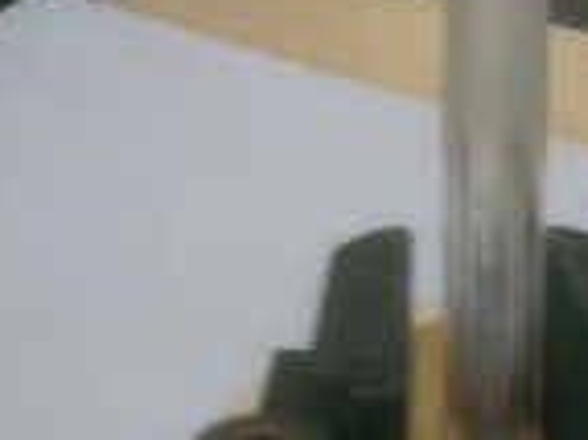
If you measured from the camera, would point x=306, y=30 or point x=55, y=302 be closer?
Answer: point x=55, y=302
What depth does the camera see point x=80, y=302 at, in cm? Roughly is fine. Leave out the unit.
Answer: 31
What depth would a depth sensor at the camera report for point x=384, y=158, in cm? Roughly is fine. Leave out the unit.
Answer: 33
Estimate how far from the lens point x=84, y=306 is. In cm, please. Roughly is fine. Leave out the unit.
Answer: 31
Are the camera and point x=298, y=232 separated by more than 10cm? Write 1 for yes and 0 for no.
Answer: 1
